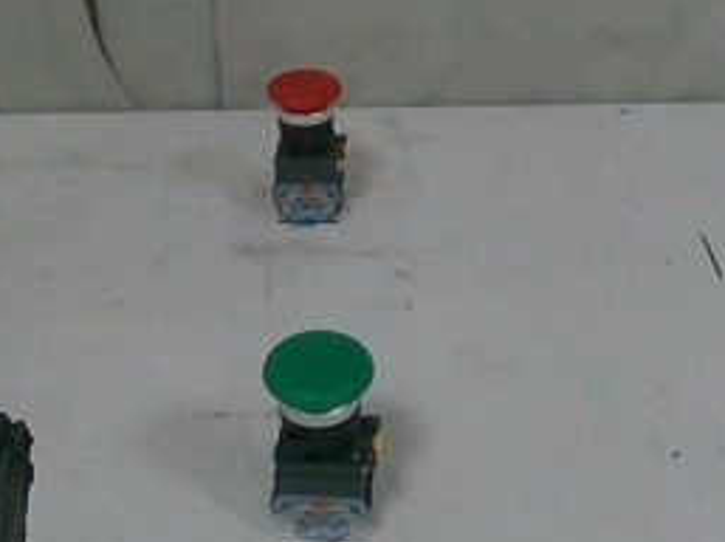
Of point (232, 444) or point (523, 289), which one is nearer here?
point (232, 444)

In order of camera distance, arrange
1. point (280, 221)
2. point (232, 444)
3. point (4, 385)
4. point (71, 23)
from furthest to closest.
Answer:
point (71, 23) → point (280, 221) → point (4, 385) → point (232, 444)

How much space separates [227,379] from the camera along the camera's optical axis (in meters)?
0.500

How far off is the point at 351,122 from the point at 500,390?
24.6cm

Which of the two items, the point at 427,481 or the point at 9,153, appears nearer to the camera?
the point at 427,481

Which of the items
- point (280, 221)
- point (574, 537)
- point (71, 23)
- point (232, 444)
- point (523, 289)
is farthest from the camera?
point (71, 23)

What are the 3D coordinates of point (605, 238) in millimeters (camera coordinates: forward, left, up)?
(582, -125, 17)

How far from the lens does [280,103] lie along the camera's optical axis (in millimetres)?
551

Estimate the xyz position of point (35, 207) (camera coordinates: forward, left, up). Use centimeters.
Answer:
(61.1, 17.9, 3.5)

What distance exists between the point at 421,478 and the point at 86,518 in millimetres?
131

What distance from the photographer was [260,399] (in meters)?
0.490

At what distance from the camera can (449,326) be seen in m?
0.527

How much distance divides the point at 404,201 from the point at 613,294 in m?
0.128

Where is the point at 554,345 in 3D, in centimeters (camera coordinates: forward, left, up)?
(51.5, -8.7, -3.3)

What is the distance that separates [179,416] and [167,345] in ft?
0.151

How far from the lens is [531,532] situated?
1.416ft

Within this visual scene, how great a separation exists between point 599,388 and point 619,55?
10.06 inches

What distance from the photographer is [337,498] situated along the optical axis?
1.324 feet

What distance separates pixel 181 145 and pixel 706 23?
318mm

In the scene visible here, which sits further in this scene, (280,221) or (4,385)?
(280,221)

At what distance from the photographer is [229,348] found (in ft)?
1.698

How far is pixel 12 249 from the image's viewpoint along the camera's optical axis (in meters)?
0.580

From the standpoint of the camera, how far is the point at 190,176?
0.633 m
